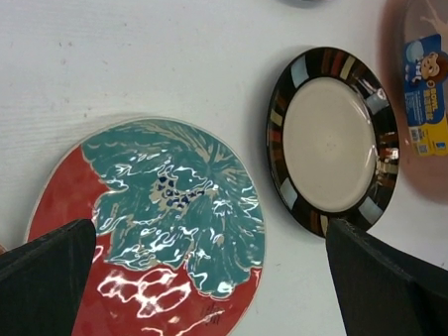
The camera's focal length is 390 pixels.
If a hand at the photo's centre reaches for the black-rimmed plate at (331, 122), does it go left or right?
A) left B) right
B)
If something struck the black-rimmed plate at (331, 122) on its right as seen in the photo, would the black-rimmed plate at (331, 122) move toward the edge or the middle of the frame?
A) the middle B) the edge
A)
